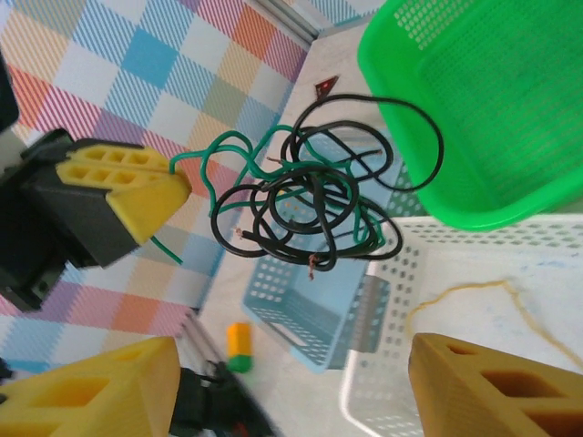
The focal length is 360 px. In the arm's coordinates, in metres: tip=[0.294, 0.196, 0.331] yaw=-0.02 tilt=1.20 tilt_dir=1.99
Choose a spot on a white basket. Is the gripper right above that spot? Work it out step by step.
White basket: at (533, 254)
Spot straight below the gripper: right of the image
Offset right in the image ~ 0.000 m
Offset up in the image ~ 0.129 m
Image right, in the arm's axes = (cos(yaw), sin(yaw)) = (cos(-0.02), sin(-0.02)) = (1.000, -0.020)
Image up, in the arm's axes = (-sin(yaw), cos(yaw)) = (0.020, 1.000)
Move = offset right * image right + offset up * image up = 0.000 * (1.000, -0.020) + 0.129 * (0.020, 1.000) = (0.003, 0.129) m
Goal = tip + move = (0.294, 0.196) + (0.003, 0.129) = (0.297, 0.325) m
Length of the move = sqrt(0.003**2 + 0.129**2) = 0.129 m
Lined up (within 0.02 m)? 0.129 >= 0.02, so no
